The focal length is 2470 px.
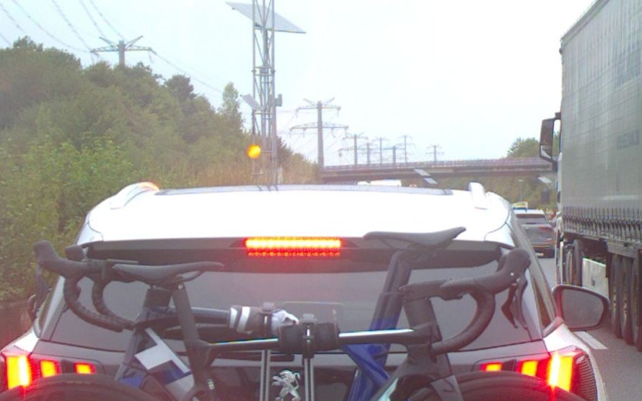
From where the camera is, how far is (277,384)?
5.89 metres

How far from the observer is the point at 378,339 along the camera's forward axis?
5709 millimetres

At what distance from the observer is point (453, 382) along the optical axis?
5.75 meters

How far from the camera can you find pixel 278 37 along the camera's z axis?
65.2 metres

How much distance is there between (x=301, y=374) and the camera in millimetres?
5599

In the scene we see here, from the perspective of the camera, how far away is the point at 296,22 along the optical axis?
65.1 m

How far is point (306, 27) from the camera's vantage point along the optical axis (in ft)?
224

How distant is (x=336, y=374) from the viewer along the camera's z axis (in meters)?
5.58
